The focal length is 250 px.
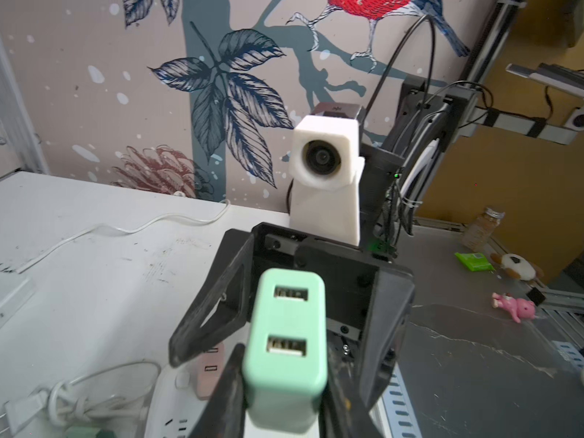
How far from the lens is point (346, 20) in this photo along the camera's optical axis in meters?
0.469

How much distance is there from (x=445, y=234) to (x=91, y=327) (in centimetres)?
81.4

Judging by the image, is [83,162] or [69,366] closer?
[69,366]

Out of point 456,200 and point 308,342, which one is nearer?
point 308,342

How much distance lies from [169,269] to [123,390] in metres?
0.186

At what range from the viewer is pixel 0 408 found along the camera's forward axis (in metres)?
0.257

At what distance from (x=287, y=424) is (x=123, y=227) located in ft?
1.789

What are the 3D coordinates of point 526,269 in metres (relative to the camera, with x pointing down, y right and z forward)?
(0.111, 0.551, 0.605)

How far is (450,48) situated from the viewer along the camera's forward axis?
51.1cm

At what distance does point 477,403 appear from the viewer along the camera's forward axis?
36.7cm

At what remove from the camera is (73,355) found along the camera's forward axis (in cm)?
31.0

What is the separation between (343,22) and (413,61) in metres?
0.170

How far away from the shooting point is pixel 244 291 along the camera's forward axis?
16.7 cm

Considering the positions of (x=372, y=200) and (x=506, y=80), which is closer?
(x=372, y=200)

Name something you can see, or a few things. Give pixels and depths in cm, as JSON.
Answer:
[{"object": "plug", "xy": [286, 341], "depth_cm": 7.9}]

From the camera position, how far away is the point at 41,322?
0.331m

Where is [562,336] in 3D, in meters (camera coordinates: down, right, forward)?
(0.211, 0.517, 0.498)

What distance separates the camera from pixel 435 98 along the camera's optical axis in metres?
0.330
